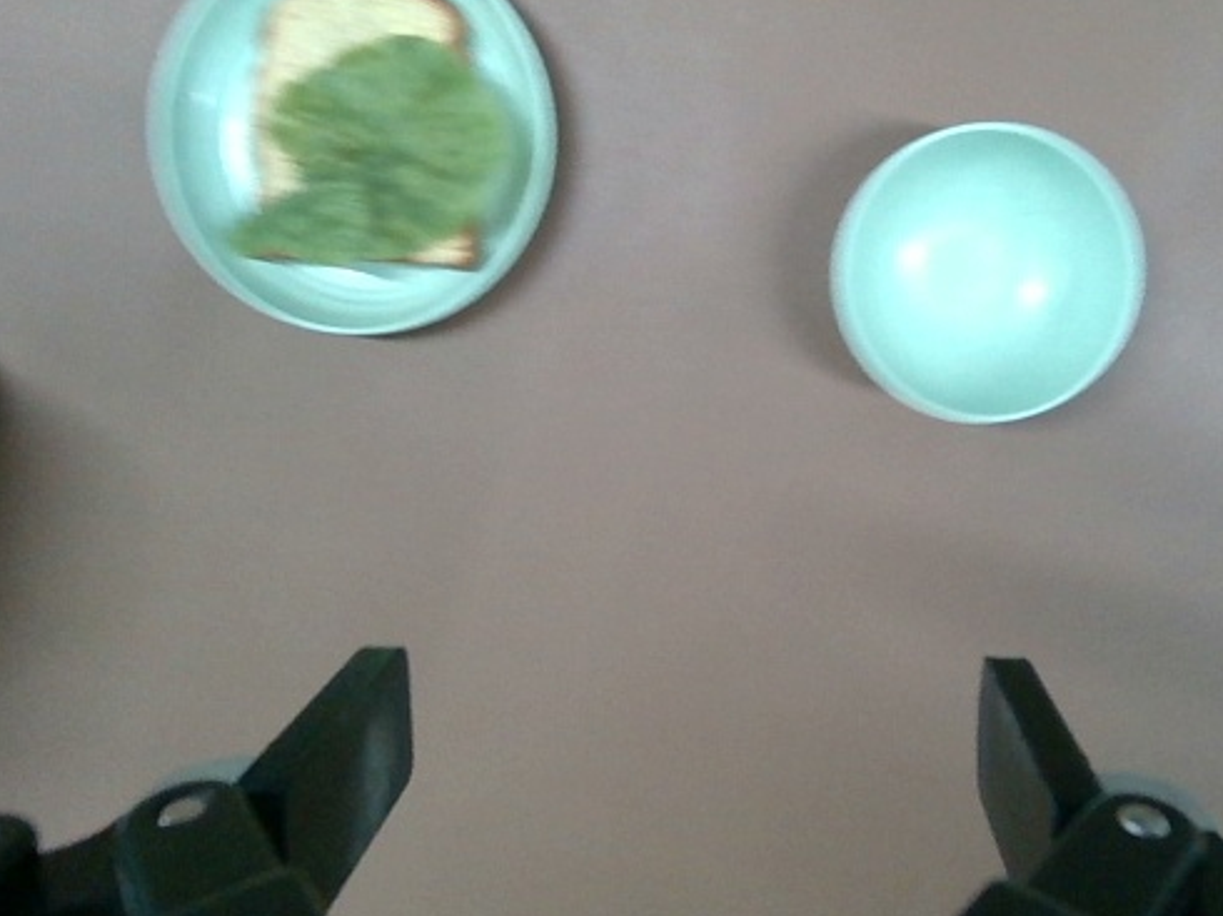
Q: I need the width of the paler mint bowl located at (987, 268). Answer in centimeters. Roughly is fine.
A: 14 cm.
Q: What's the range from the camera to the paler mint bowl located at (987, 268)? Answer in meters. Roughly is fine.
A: 0.48 m.
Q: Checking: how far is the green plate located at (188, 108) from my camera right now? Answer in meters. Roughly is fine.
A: 0.48 m.
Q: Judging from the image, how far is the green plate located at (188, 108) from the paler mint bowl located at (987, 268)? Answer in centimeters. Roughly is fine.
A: 41 cm.
